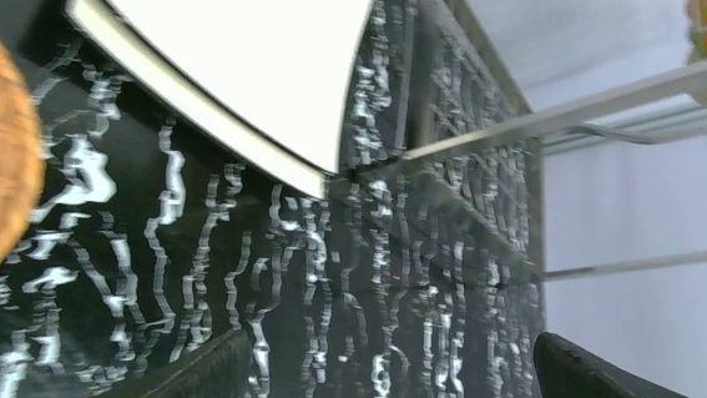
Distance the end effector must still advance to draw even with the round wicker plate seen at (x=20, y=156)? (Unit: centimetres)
11.2 cm
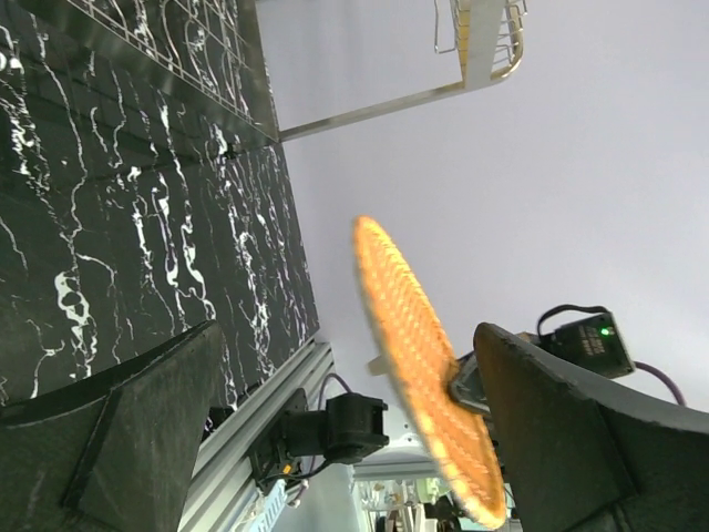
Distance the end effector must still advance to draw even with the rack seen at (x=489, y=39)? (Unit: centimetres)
36.4 cm
